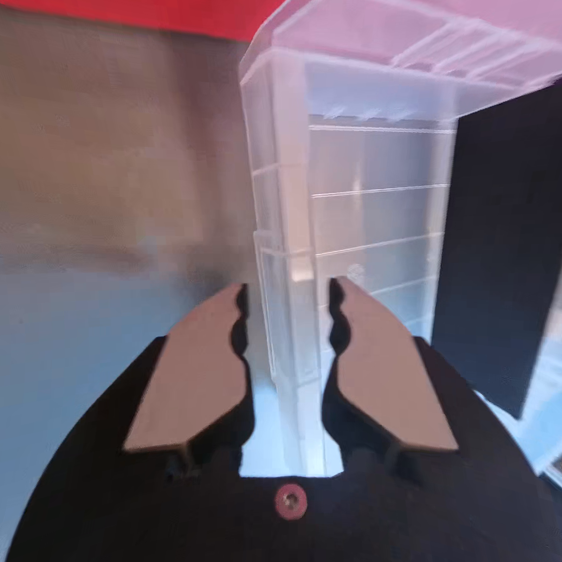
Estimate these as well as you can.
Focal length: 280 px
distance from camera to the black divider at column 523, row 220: 16.5 cm
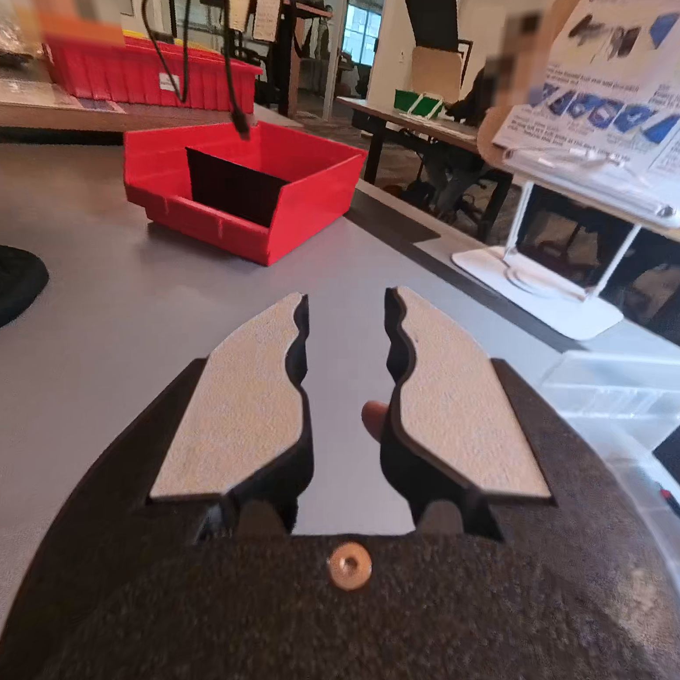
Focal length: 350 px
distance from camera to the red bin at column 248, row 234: 39.6 cm
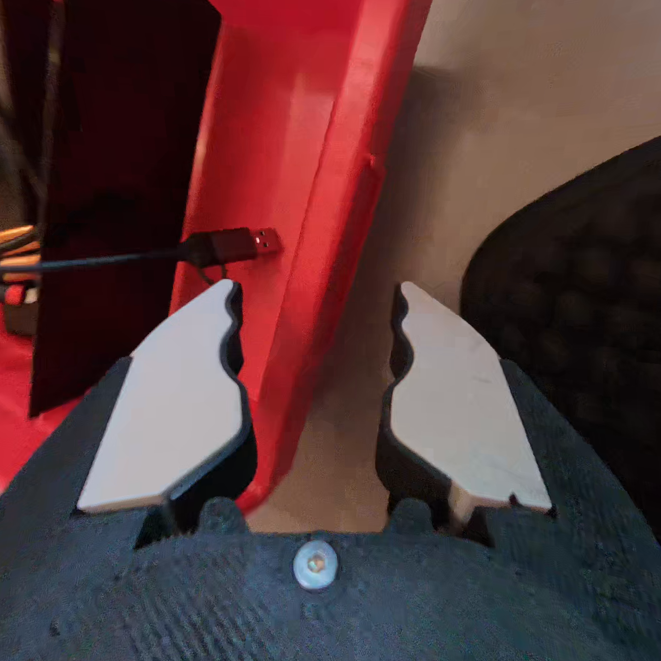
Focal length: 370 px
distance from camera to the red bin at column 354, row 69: 11.0 cm
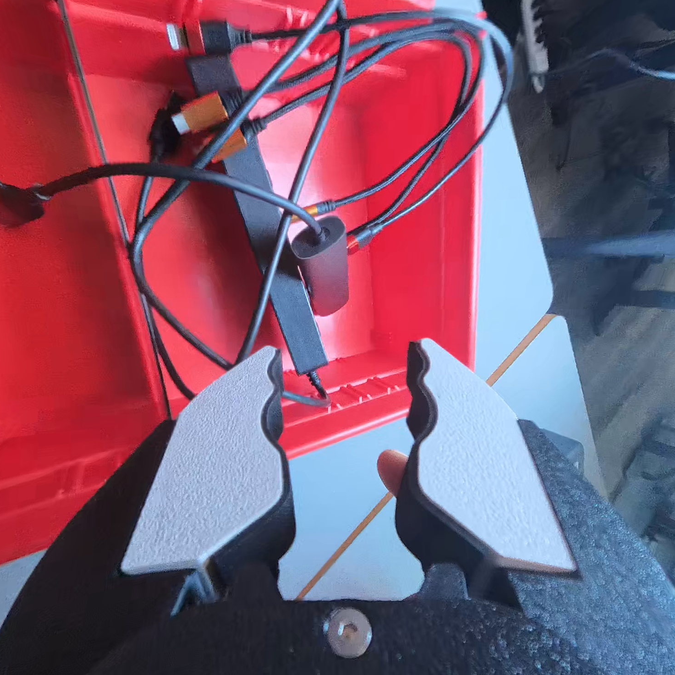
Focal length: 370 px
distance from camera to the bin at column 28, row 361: 21.4 cm
